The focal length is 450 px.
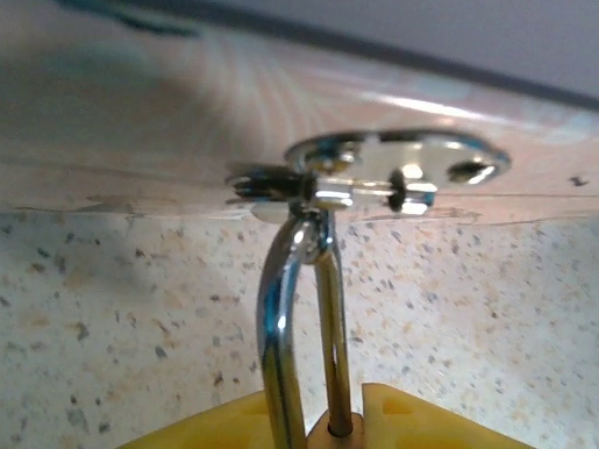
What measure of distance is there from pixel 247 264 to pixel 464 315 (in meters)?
0.074

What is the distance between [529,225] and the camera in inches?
6.26

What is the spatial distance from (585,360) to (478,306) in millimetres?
59

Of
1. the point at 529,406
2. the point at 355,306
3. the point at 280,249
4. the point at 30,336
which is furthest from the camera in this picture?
the point at 529,406

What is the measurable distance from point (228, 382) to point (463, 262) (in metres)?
0.083

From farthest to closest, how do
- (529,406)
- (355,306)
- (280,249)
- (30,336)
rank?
1. (529,406)
2. (355,306)
3. (30,336)
4. (280,249)

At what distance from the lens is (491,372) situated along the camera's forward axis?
144mm

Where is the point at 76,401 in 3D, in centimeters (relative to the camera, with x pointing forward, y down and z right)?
(9.5, 3.7, -4.7)

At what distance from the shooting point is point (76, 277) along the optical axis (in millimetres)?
98

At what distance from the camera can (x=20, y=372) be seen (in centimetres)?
9.2

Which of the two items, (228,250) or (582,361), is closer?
(228,250)

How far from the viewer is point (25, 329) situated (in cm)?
9.3

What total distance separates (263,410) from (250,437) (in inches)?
0.40

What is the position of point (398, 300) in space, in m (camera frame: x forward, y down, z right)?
(0.132, 0.023, 0.029)

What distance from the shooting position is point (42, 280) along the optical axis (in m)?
0.096

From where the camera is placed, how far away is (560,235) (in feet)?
0.544

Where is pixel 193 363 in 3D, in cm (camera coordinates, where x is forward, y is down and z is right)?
(10.6, 3.3, -2.5)

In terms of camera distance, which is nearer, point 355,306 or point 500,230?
point 355,306

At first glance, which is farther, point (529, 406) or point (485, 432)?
point (529, 406)

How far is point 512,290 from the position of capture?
0.500 ft

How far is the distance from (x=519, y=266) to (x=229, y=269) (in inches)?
4.08

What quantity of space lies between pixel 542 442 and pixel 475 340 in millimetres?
49

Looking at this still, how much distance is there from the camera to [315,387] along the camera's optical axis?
0.387 feet
